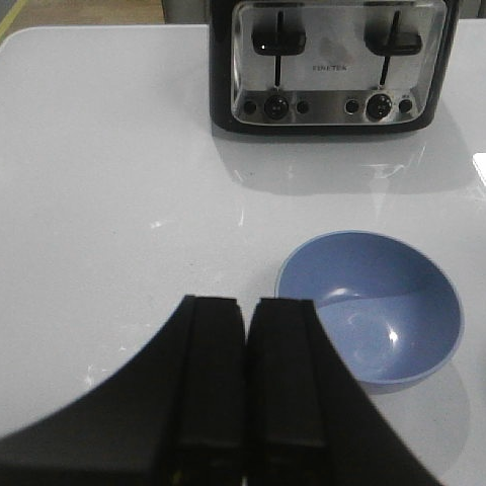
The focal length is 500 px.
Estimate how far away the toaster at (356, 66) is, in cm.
54.0
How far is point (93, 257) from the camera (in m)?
0.468
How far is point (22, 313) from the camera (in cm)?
42.4
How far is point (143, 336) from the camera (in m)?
0.407
